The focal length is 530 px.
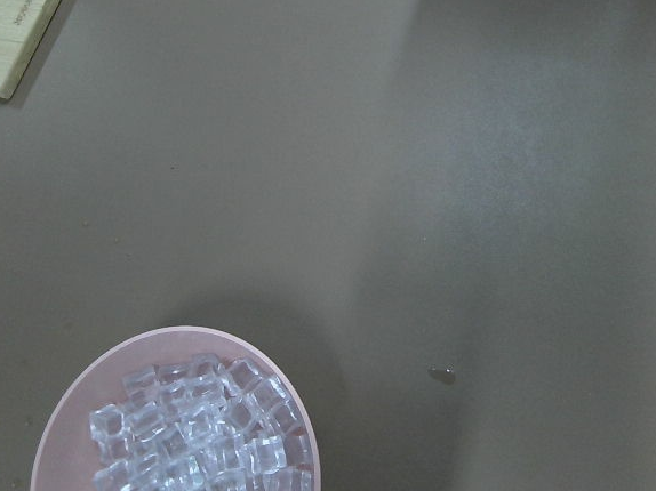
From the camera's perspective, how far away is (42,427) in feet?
1.543

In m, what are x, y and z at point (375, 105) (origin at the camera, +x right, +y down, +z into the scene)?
(0.045, -0.134, 0.507)

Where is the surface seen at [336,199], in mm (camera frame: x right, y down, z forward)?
(8, -42, 484)

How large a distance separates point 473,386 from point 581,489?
0.331ft

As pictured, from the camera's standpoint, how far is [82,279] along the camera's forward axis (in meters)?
0.511

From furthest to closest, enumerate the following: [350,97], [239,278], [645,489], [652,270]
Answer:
[350,97]
[239,278]
[652,270]
[645,489]

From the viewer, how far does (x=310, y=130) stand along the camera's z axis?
0.512 meters

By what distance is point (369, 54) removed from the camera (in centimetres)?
52.6

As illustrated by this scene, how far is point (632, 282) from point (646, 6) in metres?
0.266

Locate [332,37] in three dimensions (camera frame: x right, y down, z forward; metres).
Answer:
(0.004, -0.213, 0.542)

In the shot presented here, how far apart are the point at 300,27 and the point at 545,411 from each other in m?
0.432

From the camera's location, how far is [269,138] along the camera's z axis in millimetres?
519

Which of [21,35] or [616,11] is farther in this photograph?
[21,35]

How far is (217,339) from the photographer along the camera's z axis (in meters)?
0.379

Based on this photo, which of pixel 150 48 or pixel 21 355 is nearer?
pixel 21 355

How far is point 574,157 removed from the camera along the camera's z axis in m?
0.452

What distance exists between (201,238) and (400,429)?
0.813 feet

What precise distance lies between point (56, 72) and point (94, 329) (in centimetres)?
30.7

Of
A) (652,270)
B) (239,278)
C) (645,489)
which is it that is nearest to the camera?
(645,489)

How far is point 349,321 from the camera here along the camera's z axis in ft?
1.465

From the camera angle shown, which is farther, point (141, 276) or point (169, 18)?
point (169, 18)

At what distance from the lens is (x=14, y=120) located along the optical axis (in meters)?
0.591
